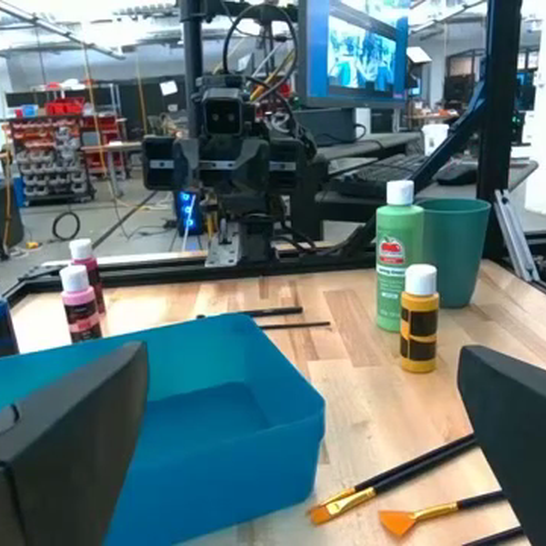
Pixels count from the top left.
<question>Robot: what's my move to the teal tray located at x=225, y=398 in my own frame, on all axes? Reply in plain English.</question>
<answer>Approximately 43 mm left, 193 mm down and 274 mm forward.</answer>
